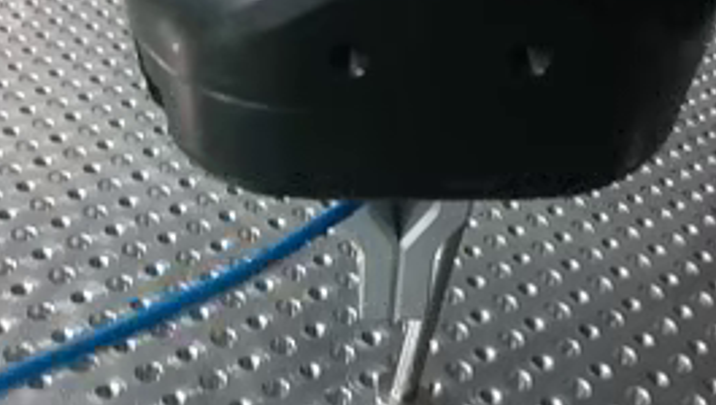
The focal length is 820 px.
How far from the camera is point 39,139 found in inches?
13.84

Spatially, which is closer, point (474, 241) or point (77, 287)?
point (77, 287)

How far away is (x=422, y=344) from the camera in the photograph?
0.774 feet

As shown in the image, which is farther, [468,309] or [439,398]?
[468,309]

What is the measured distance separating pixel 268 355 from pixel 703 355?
158 millimetres

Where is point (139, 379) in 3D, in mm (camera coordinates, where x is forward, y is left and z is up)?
(247, 67, -54)

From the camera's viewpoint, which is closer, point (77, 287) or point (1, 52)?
point (77, 287)

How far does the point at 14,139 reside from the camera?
13.72 inches

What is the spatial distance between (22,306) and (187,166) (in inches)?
4.15

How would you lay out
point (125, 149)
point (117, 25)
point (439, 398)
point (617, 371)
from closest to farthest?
1. point (439, 398)
2. point (617, 371)
3. point (125, 149)
4. point (117, 25)

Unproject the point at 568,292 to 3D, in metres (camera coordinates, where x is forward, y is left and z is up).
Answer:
(0.318, -0.081, -0.035)

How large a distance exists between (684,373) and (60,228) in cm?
23.1

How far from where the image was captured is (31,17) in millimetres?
452

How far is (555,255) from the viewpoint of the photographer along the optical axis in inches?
13.27

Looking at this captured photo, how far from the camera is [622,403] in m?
0.27

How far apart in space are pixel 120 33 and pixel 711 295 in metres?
0.32

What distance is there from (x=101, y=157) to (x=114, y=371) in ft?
0.41

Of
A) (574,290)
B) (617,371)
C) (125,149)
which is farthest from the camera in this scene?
(125,149)

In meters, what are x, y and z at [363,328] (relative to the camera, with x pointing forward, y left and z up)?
(0.282, -0.002, -0.044)

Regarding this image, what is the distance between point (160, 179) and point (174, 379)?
0.11 meters

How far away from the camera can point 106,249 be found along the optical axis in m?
0.30

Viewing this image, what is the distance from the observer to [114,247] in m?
0.30

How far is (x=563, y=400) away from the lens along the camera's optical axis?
0.27 m
